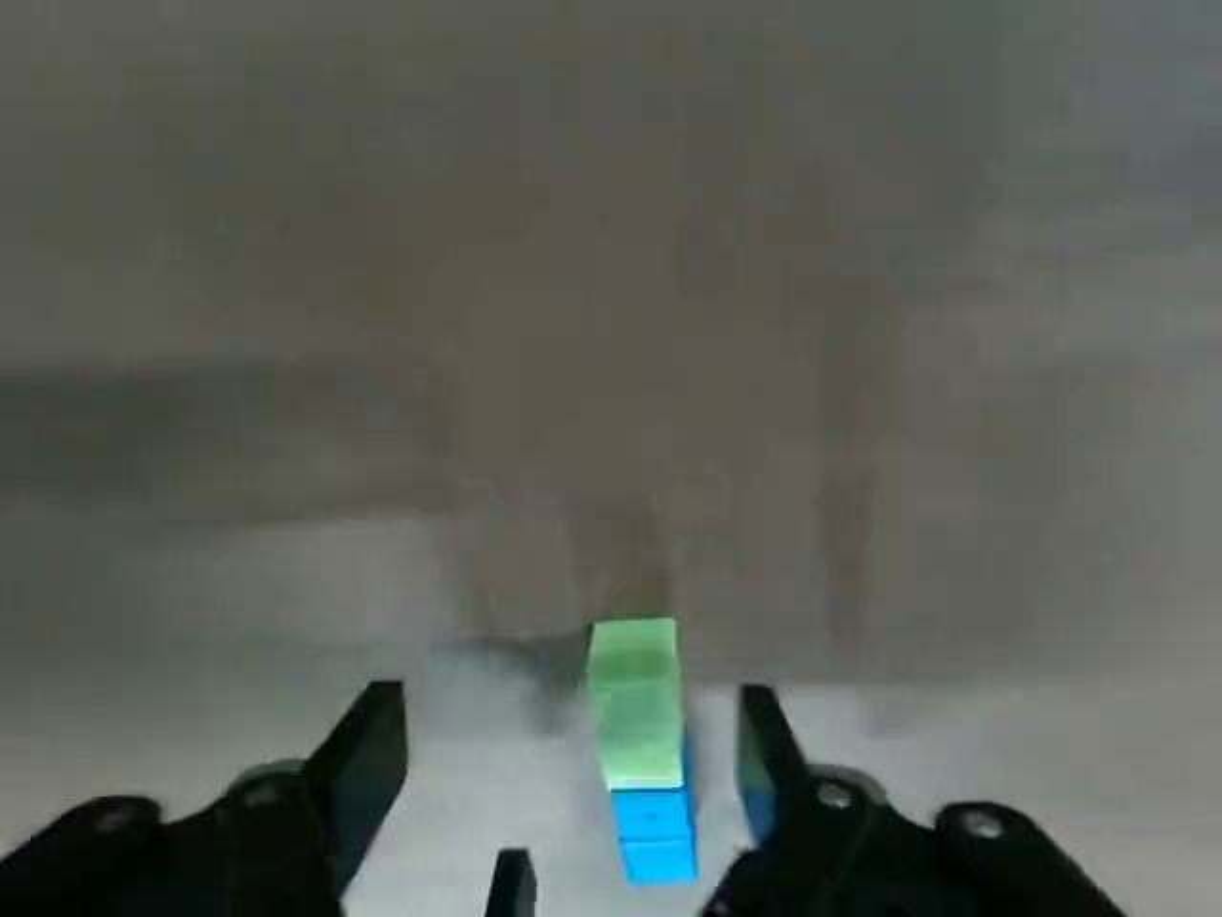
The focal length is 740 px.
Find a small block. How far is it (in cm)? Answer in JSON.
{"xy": [652, 860], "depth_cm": 18.4}
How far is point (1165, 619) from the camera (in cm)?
17.1
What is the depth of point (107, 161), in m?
0.14
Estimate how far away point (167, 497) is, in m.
0.17
